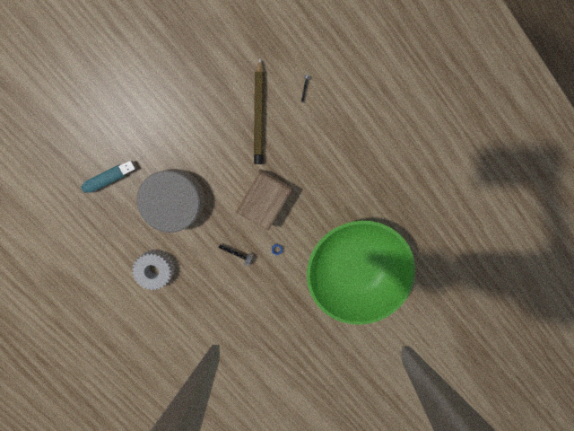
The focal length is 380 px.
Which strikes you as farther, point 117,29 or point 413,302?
point 413,302

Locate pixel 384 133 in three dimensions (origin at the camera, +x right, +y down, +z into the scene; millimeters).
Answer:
(89, -75, 350)

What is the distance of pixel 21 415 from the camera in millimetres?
397

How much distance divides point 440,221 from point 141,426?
1.220ft

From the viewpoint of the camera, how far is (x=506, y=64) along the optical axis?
341mm

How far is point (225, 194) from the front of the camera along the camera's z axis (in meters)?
0.357

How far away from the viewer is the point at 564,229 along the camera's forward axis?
0.372m

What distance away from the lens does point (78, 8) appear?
32.4cm

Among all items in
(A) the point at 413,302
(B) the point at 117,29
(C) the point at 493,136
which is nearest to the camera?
(B) the point at 117,29

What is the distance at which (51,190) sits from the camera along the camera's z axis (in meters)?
0.353

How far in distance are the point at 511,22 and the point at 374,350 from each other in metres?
0.329

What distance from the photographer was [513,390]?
405 millimetres

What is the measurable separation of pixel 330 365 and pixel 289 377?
44 mm

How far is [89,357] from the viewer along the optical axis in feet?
1.267

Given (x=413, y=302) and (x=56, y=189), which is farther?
(x=413, y=302)

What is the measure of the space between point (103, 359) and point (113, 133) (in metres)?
0.225

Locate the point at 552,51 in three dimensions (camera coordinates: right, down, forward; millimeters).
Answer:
(840, -517, 1212)
